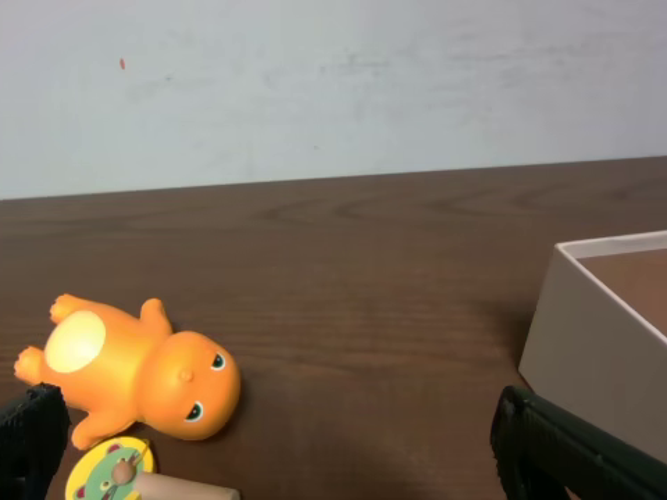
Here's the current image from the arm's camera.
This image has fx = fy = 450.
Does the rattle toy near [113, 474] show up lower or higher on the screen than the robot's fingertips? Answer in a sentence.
In the picture, the rattle toy near [113, 474] appears lower than the robot's fingertips.
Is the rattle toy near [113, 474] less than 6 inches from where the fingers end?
No
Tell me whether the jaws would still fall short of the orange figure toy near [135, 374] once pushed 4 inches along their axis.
Yes
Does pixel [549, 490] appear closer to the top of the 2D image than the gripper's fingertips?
No.
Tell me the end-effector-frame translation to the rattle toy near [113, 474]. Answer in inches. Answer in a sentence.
In the end effector's own frame, reaching the rattle toy near [113, 474] takes a move of 3.5 inches left, 5.9 inches down and 3.9 inches forward.
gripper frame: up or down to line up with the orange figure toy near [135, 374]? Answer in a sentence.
To aim directly at the orange figure toy near [135, 374], the end effector must shift, in its own frame, down.
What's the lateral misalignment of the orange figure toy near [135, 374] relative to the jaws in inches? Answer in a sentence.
The left-right offset of the orange figure toy near [135, 374] with respect to the end effector is 3.2 inches left.
